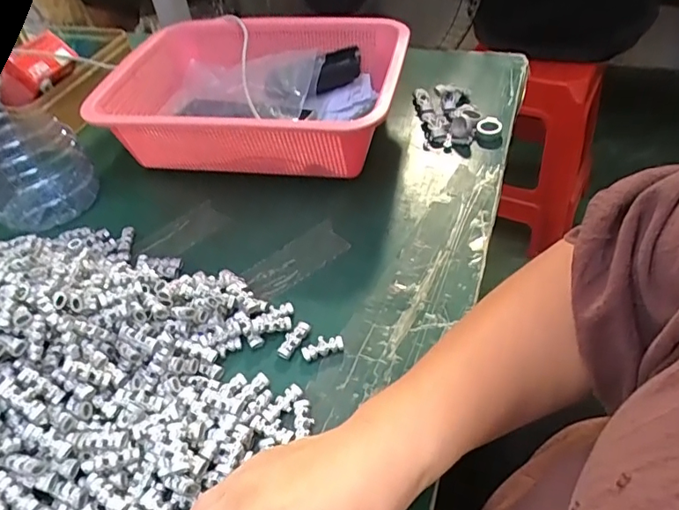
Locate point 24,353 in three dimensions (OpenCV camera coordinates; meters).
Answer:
(-0.204, 0.064, 0.336)

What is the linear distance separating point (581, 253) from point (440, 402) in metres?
0.12

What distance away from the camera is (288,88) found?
0.55 meters

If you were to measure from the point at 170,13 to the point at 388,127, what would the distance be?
0.31 meters

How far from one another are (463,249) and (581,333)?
0.523ft

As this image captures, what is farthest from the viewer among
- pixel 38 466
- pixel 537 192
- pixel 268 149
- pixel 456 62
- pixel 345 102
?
pixel 537 192

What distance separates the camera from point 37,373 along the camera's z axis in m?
0.33

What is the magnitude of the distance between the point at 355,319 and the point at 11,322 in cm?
23.3

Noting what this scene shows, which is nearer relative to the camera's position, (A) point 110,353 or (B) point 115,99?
(A) point 110,353

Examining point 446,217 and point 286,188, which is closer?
point 446,217

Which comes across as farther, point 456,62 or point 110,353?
point 456,62

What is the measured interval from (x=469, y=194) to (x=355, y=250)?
0.406ft

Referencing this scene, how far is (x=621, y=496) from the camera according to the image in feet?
0.65

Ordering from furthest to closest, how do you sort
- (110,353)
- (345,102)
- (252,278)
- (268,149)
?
(345,102) > (268,149) > (252,278) > (110,353)

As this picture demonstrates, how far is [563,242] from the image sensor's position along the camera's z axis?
1.099ft

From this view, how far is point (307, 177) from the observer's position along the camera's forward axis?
20.32 inches

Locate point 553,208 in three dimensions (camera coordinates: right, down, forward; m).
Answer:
(0.551, -0.120, 1.328)

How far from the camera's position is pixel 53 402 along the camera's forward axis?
1.088 feet

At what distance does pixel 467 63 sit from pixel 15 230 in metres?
0.53

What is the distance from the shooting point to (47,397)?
0.33 metres

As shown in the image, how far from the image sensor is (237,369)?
37.1cm

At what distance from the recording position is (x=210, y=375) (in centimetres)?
36.7

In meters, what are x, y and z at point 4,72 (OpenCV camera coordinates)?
(-0.352, -0.192, 0.552)
